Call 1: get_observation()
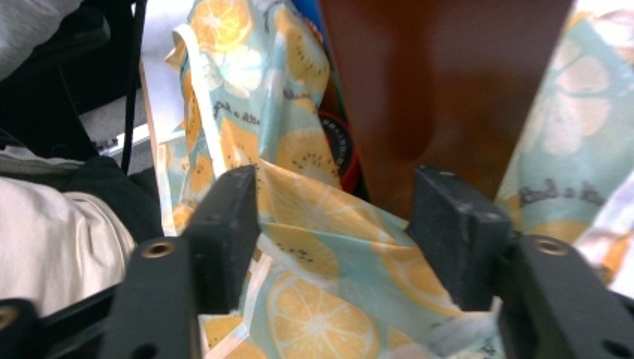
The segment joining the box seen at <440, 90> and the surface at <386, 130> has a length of twenty-one millimetres.
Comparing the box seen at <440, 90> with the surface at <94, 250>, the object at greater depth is the surface at <94, 250>.
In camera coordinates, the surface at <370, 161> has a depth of one hundred ten millimetres.
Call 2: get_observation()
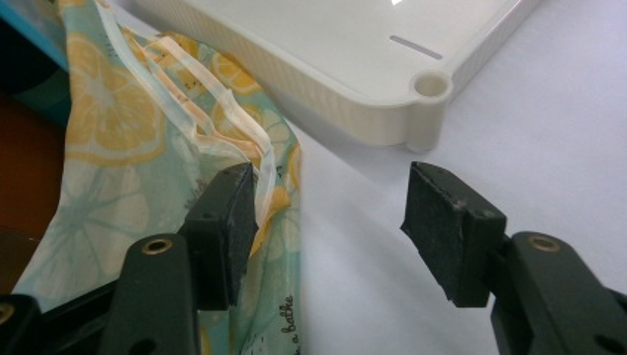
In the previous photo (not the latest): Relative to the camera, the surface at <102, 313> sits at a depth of sixty-eight millimetres.
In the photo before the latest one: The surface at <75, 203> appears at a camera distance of three hundred six millimetres.
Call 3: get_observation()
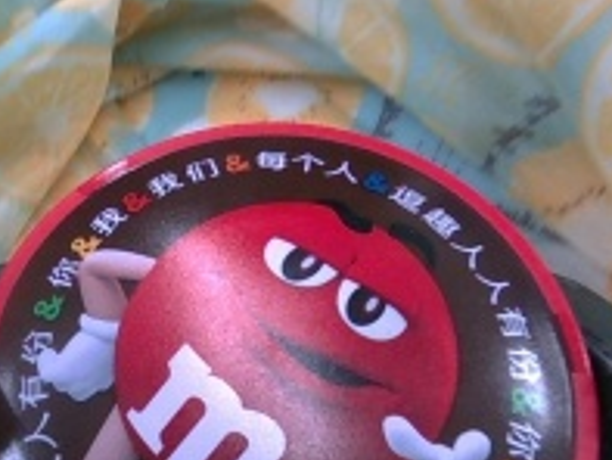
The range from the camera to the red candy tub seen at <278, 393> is seventy-one millimetres.
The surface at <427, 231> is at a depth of eighty-four millimetres.
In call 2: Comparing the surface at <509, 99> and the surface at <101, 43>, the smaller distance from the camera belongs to the surface at <101, 43>.
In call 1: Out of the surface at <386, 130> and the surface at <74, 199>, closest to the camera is the surface at <386, 130>.
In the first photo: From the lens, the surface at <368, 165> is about one hundred ten millimetres away.
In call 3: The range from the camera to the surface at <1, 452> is sixty-seven millimetres.
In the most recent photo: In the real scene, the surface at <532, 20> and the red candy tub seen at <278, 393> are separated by one hundred twelve millimetres, point to point.
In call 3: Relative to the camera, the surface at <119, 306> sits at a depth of seventy-six millimetres.
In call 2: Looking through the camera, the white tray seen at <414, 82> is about one hundred thirty millimetres away.
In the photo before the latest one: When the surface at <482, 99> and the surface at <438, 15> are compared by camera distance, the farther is the surface at <438, 15>.
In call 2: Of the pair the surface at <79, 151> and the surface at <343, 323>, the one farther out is the surface at <343, 323>.
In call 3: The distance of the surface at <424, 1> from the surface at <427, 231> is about one hundred five millimetres.
